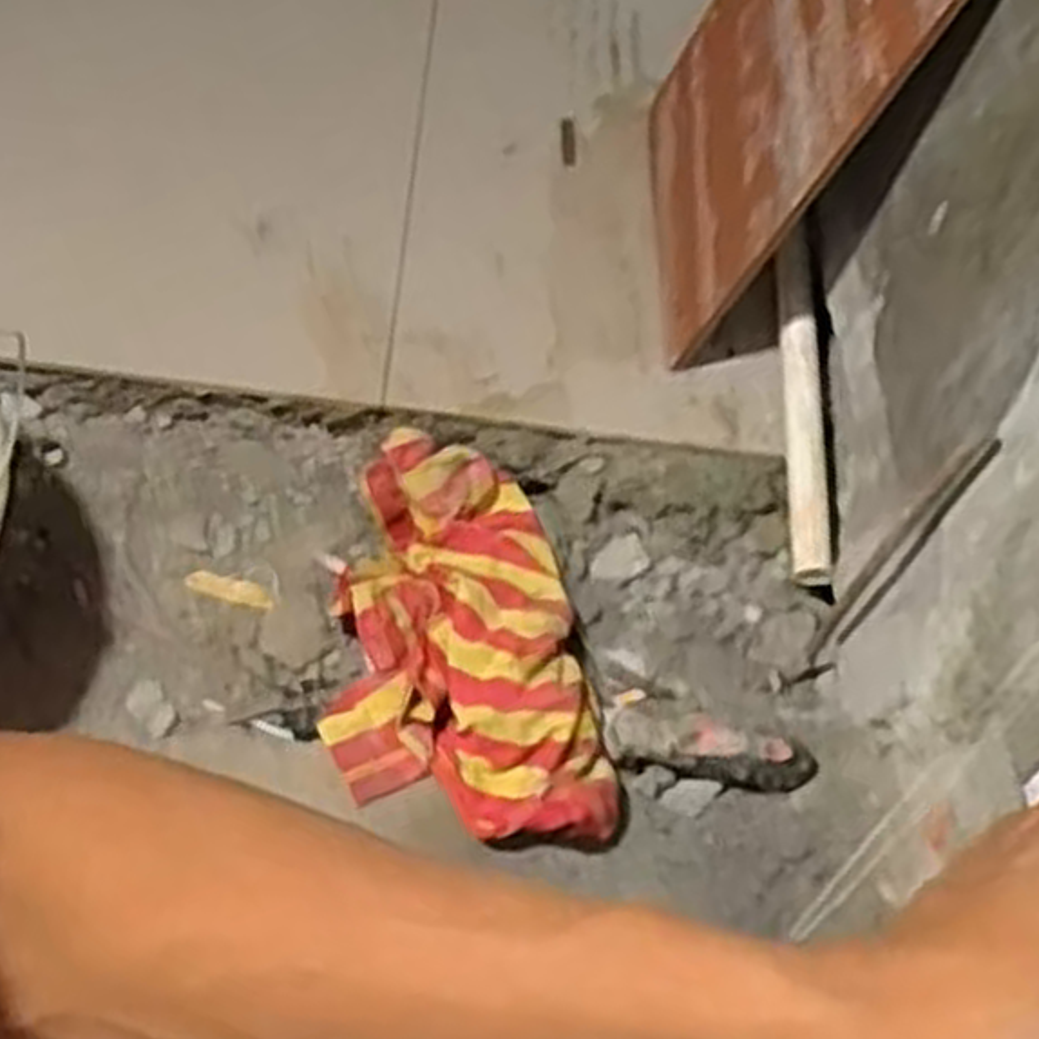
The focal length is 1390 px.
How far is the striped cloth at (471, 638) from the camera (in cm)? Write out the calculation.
Edge pixels: (474, 449), (477, 839)
Actual size ≈ 22.9 cm
Size in the image = √((477 − 474)² + (839 − 449)²) = 390 px
Depth = focal length × actual size ÷ size in the image = 1390 × 22.9 ÷ 390 = 81.6 cm
